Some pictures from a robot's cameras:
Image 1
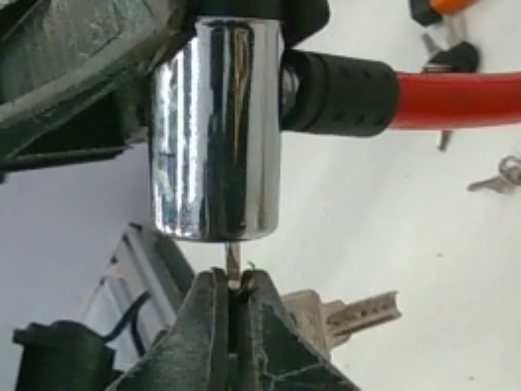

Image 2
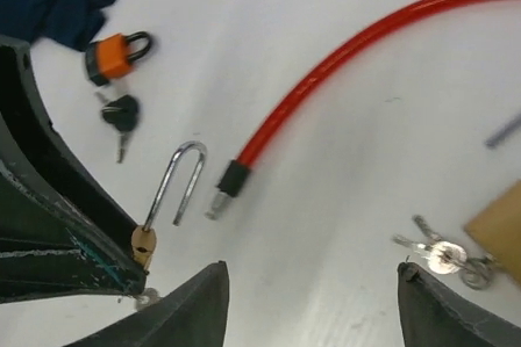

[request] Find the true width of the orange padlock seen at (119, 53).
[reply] Approx. 1.6 inches
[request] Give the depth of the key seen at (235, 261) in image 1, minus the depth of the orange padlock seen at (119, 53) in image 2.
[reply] -11.7 inches
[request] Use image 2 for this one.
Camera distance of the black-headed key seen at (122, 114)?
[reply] Approx. 16.5 inches
